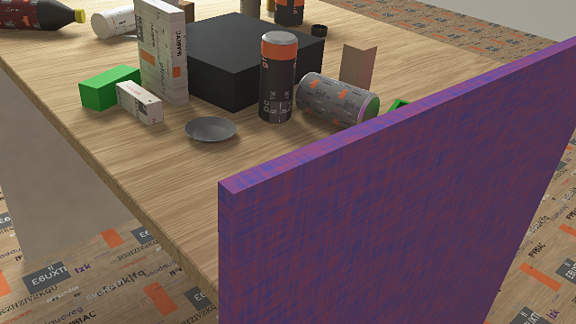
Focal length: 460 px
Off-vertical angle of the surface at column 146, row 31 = 0°
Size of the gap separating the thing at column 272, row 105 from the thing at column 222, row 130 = 5 centimetres
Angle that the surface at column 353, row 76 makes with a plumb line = 0°
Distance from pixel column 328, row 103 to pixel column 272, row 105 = 9 centimetres
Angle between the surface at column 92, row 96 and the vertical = 0°
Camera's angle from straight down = 57°
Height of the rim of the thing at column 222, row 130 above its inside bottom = 1 centimetre
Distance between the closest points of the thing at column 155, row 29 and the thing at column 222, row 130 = 7 centimetres
